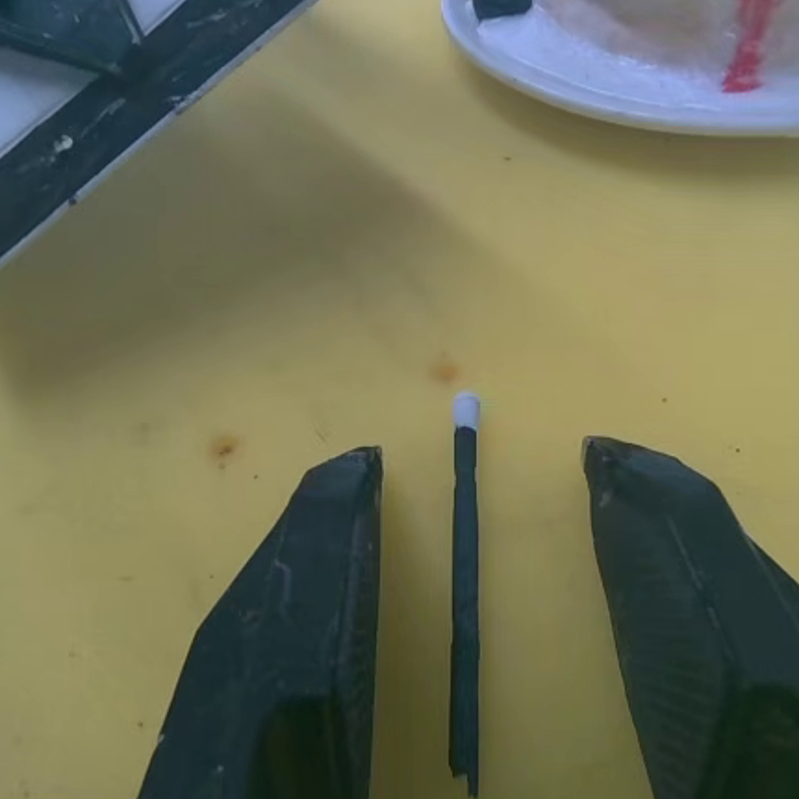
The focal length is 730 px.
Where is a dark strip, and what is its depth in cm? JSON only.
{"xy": [130, 123], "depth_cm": 10.5}
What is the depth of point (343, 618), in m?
0.07
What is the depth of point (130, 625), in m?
0.10
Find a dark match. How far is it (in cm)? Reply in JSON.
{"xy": [466, 579], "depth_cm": 9.8}
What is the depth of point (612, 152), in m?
0.17
